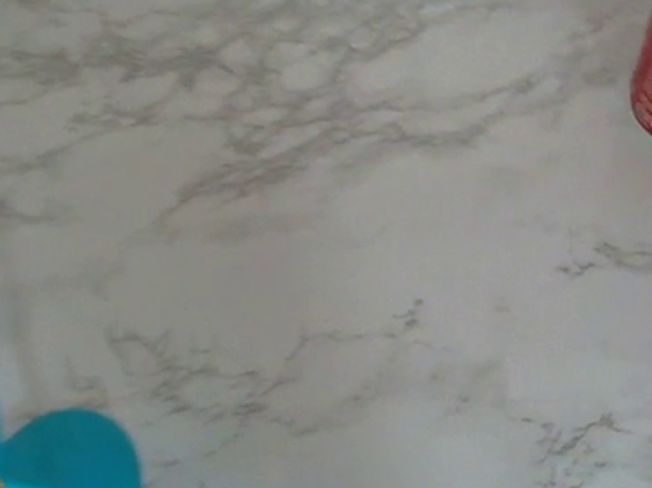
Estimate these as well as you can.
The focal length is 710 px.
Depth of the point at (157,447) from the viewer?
Roughly 31.0 centimetres from the viewpoint.
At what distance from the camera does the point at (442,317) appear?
About 31.3 centimetres from the camera.
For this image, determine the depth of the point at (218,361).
32.3 centimetres or so.
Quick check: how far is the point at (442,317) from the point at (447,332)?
The distance is about 0.7 centimetres.
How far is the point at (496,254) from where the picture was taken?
Around 32.2 centimetres.
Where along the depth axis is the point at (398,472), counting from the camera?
Close to 28.6 centimetres.
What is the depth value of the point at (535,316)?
Around 30.6 centimetres.
